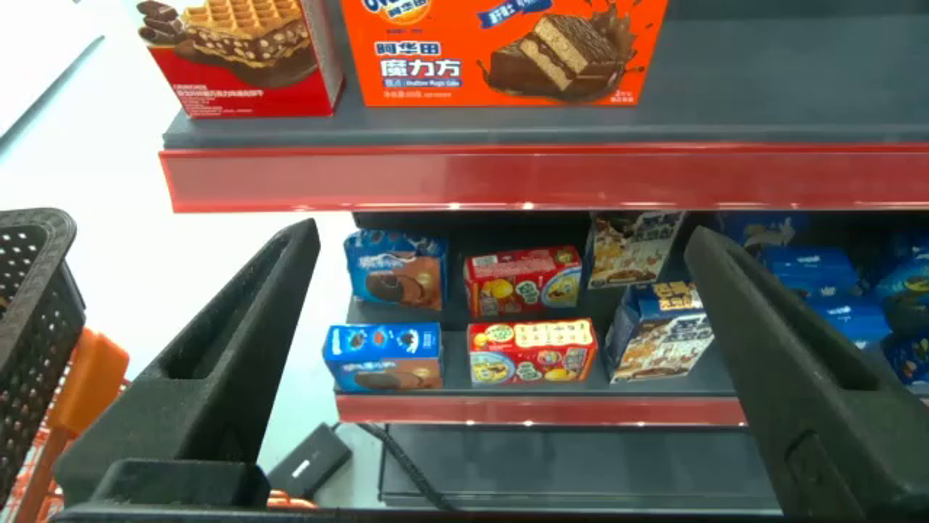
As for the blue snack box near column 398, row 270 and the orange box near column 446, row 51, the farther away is the blue snack box.
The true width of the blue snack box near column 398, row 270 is 5.2 inches.
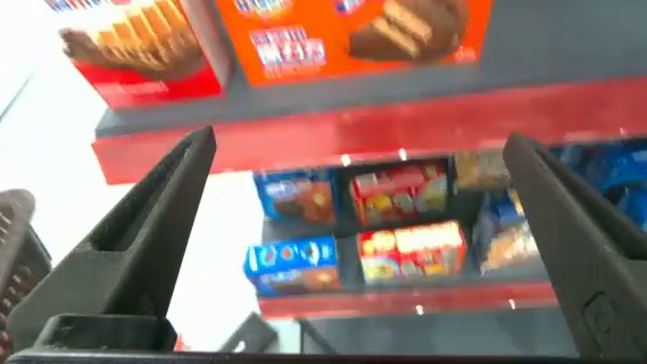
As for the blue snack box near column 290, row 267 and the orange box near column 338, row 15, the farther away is the blue snack box.
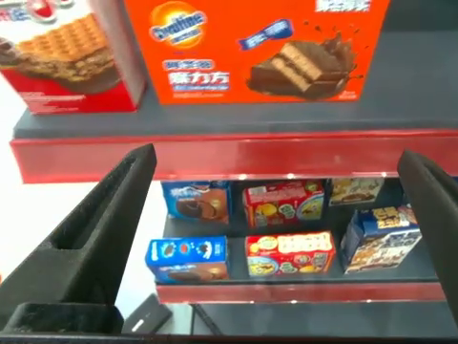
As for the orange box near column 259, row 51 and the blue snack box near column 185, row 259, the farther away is the blue snack box.
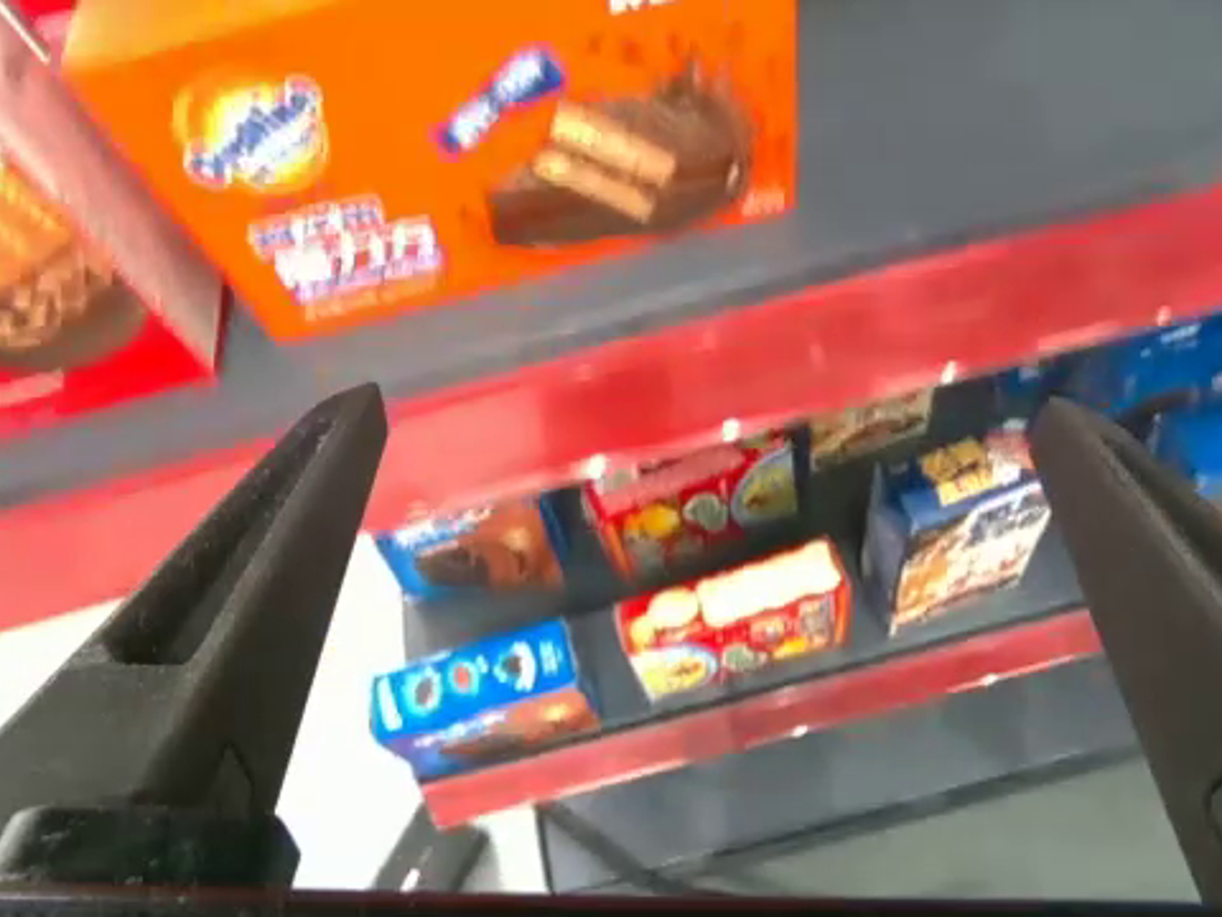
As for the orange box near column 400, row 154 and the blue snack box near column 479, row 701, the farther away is the blue snack box.
